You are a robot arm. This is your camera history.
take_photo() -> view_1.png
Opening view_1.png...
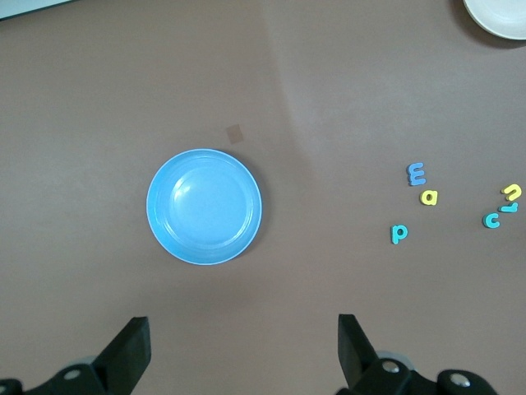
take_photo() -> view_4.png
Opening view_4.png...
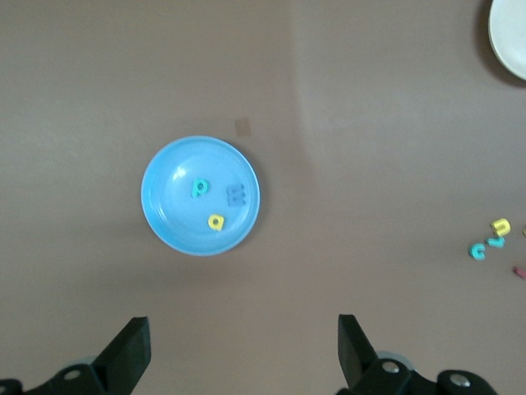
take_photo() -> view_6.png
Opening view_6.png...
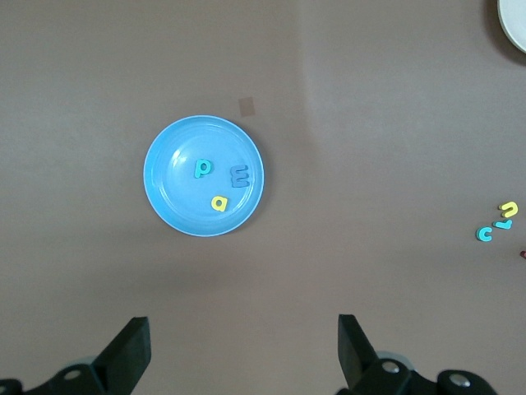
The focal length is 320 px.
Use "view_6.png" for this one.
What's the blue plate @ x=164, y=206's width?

200 mm

